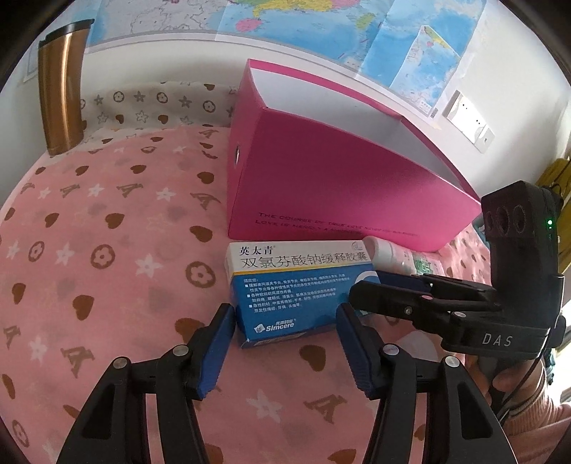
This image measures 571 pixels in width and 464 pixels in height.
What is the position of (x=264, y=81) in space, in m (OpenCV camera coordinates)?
(-0.032, -0.242, 0.247)

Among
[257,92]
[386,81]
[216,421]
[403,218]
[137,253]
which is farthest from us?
[386,81]

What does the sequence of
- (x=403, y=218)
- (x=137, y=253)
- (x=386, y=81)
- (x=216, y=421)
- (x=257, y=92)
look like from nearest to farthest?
(x=216, y=421), (x=257, y=92), (x=137, y=253), (x=403, y=218), (x=386, y=81)

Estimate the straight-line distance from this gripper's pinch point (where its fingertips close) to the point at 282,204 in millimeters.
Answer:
67

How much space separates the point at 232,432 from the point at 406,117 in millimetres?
542

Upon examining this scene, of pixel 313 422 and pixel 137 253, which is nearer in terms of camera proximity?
pixel 313 422

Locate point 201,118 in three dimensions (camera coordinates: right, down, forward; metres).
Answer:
(-0.131, -0.202, 0.276)

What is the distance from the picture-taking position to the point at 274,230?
0.545 feet

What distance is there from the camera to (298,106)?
0.29 meters

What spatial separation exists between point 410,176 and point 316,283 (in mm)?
104

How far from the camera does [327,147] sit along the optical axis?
4.39 inches

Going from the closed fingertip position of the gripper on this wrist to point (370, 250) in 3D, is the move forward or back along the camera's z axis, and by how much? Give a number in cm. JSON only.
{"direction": "forward", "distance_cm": 4.4}

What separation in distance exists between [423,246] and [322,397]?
215mm

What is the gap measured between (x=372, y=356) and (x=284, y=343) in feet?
0.23

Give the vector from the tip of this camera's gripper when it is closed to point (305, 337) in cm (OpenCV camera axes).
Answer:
(1.3, 2.2, 0.5)

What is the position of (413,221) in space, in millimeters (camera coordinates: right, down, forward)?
(123, -28, 186)

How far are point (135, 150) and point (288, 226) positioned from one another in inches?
8.27

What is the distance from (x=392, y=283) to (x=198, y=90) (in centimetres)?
35.2

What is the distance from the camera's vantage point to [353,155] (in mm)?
118

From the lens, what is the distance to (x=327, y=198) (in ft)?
0.48

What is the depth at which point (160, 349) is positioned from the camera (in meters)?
0.10

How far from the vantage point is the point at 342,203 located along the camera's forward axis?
0.15 metres

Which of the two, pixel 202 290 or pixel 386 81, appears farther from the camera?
pixel 386 81

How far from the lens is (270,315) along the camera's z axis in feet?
0.36

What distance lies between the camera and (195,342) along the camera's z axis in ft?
0.26

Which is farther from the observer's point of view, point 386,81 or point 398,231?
point 386,81

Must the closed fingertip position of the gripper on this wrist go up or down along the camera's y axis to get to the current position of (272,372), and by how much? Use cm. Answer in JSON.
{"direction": "down", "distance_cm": 3.6}
